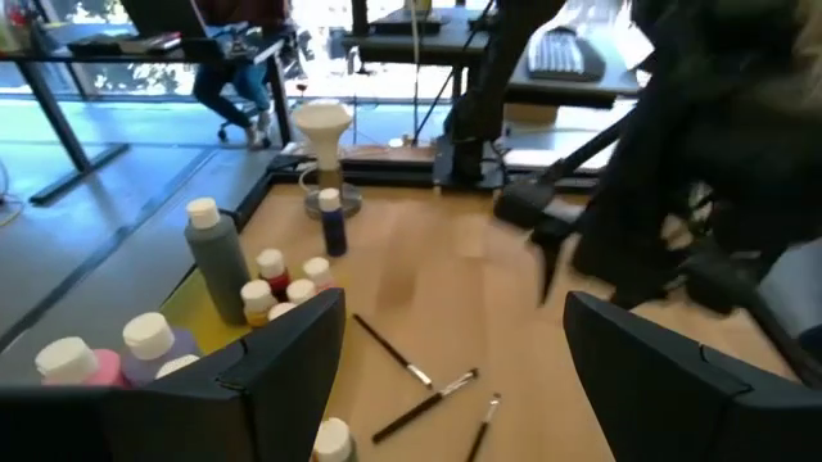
Input: If the fingers spread to 0.083 metres, is the tall grey squeeze bottle at column 212, row 238 too wide for them?
Output: No.
Input: Compared to the tall grey squeeze bottle at column 212, row 238, which way vertically is the pink bottle at column 72, row 365 in the image, down or up?
Output: Down.
Input: Pick the tall grey squeeze bottle at column 212, row 238 as your reference: is the pink bottle at column 72, row 365 to the left or to the right in the frame?
Output: Left.
Input: Tell me the move, in the camera's own directions (left/right, up/down, forward/back), that brings the purple bottle at column 158, row 344 to where the pink bottle at column 72, row 365 is. Roughly is fine.
Output: Left: 0.04 metres, down: 0.01 metres and back: 0.02 metres.
